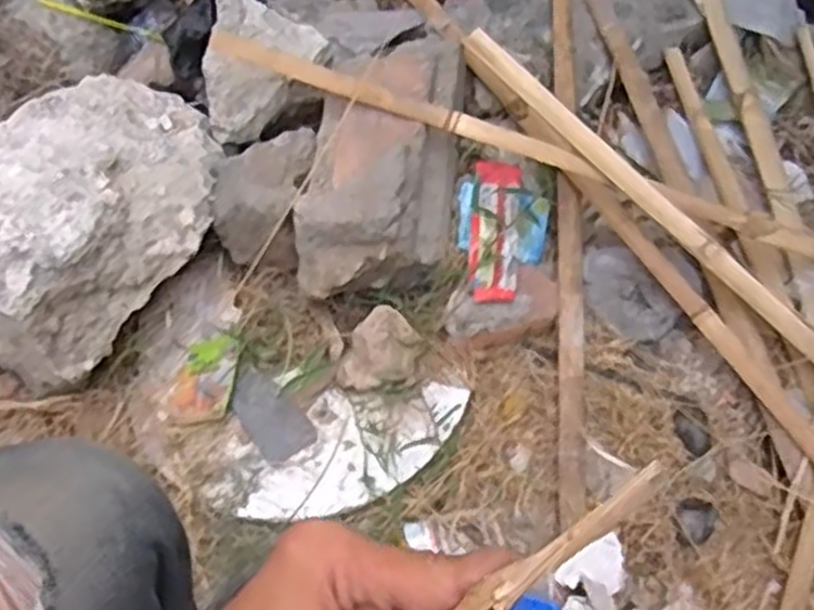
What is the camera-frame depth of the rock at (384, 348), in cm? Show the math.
Opposite edges: (377, 305), (377, 388)
True span across the view ≈ 9.1 cm
Span in the image = 388 - 305 = 83 px
Focal length ≈ 860 px
Distance = focal length * true span / span in the image = 860 * 9.1 / 83 = 94.3 cm
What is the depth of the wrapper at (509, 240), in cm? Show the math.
Opposite edges: (504, 161), (502, 303)
True span across the view ≈ 16.7 cm
Span in the image = sqrt((504 - 502)^2 + (303 - 161)^2) = 142 px
Distance = focal length * true span / span in the image = 860 * 16.7 / 142 = 101.1 cm
